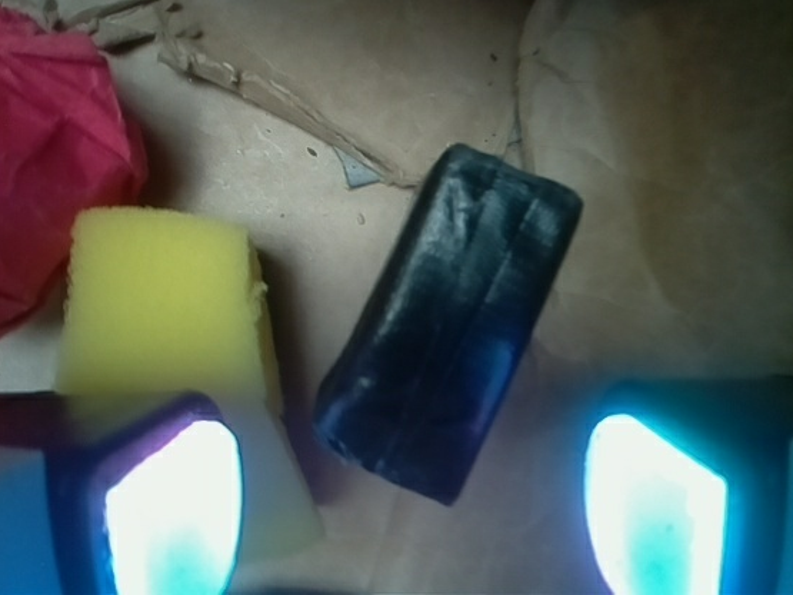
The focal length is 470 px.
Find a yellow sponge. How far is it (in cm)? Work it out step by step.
Pixel: (166, 308)
Edges: (69, 297), (265, 313)
Size in pixels = √((265 - 69)² + (313 - 297)²) = 197 px
Actual size ≈ 2.9 cm
Distance = focal length · actual size / size in pixels = 470 · 2.9 / 197 = 6.9 cm
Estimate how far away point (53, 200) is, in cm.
6.5
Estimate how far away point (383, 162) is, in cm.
9.9
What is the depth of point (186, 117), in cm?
9.5
